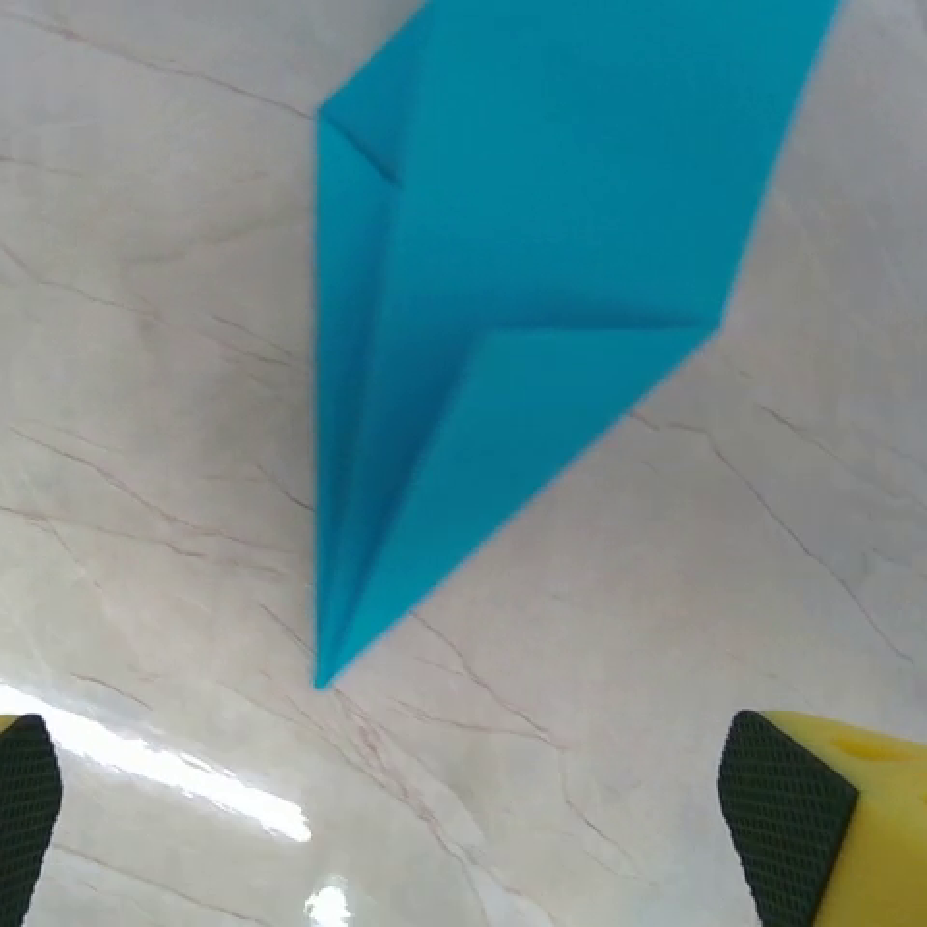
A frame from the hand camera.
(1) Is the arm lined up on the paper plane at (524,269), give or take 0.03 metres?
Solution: No
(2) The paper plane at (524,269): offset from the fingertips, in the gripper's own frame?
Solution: Right: 0.029 metres / up: 0.039 metres / forward: 0.097 metres
